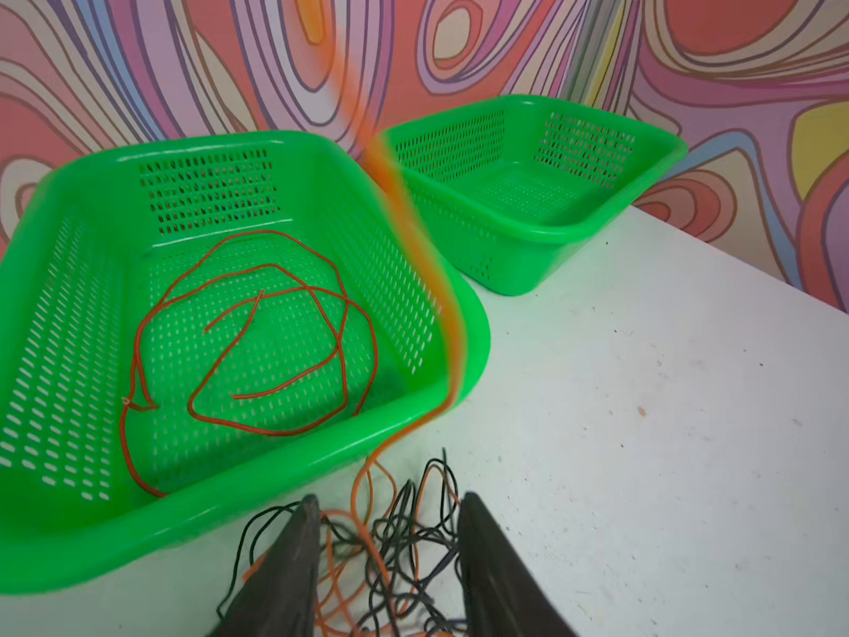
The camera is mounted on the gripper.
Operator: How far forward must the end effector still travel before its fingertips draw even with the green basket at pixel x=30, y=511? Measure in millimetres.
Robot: 39 mm
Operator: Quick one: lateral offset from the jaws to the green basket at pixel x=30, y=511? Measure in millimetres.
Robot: left 155 mm
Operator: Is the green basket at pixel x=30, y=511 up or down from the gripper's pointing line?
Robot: down
